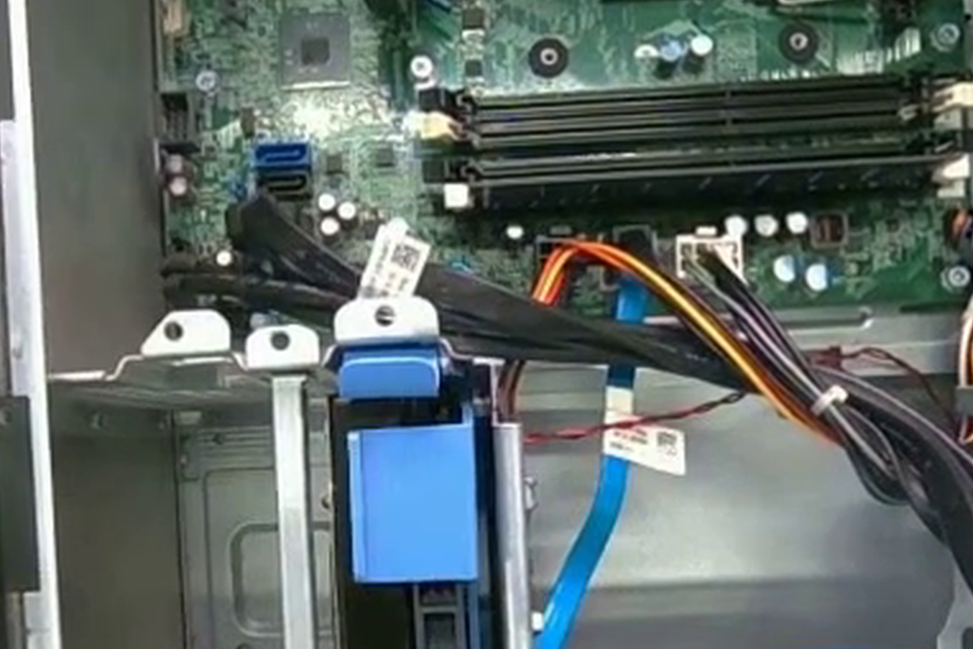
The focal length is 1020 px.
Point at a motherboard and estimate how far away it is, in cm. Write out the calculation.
Location: (499, 42)
Edges: (162, 72), (966, 72)
Span in the image = 966 - 162 = 804 px
True span ≈ 24.4 cm
Distance from the camera = focal length × true span / span in the image = 1020 × 24.4 / 804 = 31.0 cm
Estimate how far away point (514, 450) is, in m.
0.18
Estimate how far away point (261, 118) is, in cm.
31.2
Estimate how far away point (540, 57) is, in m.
0.31
